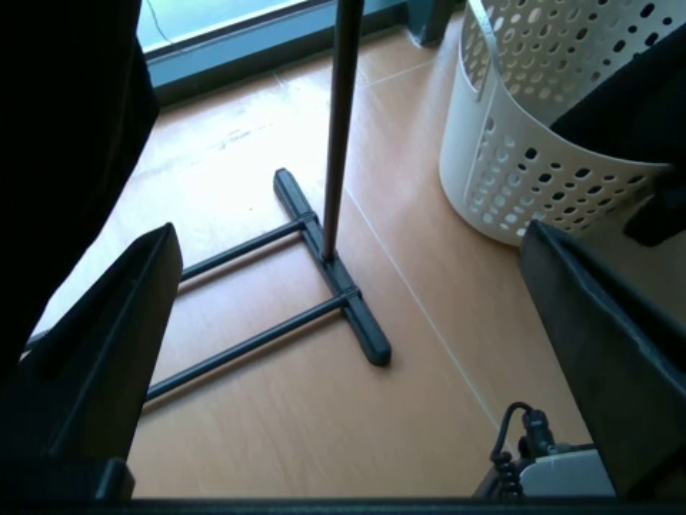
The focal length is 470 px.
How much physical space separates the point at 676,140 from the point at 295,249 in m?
0.584

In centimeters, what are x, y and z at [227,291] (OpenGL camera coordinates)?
(-20.7, -6.1, -81.9)

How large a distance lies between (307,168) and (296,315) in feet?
1.032

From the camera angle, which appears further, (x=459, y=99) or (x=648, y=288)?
(x=648, y=288)

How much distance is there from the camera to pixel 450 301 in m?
0.850

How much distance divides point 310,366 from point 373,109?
22.89 inches

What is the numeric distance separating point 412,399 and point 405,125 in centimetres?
57.7

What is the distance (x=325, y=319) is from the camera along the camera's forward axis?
2.668ft

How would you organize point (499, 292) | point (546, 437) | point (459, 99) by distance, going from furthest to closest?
1. point (499, 292)
2. point (459, 99)
3. point (546, 437)

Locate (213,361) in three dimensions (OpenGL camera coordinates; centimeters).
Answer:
(-21.3, -17.1, -75.0)

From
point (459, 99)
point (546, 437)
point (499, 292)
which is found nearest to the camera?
point (546, 437)

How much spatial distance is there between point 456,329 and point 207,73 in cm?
72.3

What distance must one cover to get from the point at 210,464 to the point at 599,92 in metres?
0.766

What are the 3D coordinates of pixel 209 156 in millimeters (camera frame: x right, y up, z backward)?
(-275, 206, -939)

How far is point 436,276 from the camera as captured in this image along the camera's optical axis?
0.869 metres

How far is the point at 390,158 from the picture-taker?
0.977 metres

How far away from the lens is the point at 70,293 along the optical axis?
78.4 centimetres

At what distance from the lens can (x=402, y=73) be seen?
3.558ft

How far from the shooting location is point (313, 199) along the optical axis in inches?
36.16

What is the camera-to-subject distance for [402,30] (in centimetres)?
114.1

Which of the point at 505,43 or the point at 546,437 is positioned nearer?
the point at 546,437

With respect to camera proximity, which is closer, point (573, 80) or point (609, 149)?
point (609, 149)

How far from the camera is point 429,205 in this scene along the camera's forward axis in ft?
3.064
